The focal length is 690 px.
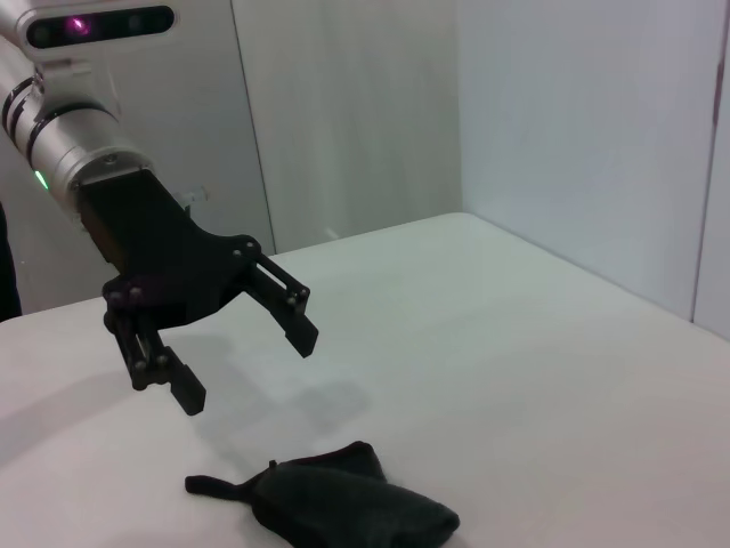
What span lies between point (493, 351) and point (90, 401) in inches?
13.43

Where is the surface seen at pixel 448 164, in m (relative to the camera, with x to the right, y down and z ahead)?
(0.129, -0.188, 1.167)

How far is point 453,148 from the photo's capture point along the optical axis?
1143mm

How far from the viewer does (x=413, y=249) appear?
0.819 meters

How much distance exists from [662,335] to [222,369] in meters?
0.385

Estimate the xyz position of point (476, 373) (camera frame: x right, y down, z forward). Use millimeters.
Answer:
(86, 81, 573)

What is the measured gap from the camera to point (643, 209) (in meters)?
0.636

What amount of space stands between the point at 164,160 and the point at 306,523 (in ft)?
5.613

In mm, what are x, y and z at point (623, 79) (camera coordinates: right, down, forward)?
(223, -175, 618)

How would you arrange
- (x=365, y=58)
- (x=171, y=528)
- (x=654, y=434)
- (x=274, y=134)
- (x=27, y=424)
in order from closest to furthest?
(x=171, y=528) < (x=654, y=434) < (x=27, y=424) < (x=365, y=58) < (x=274, y=134)

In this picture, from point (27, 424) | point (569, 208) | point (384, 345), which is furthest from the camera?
point (569, 208)

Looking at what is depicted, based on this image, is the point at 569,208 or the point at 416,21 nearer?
the point at 569,208

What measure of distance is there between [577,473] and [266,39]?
1521 mm

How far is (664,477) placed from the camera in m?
0.450

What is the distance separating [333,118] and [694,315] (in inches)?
41.17

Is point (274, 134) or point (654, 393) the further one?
point (274, 134)

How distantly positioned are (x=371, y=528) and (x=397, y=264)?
0.417 metres

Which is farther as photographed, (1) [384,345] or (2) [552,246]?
(2) [552,246]

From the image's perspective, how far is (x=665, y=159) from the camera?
0.598 m

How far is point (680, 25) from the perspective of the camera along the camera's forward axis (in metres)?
0.550

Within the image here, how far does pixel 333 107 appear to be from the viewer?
1.504 m

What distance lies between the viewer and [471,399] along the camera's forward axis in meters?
0.540

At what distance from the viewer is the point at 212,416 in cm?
54.3
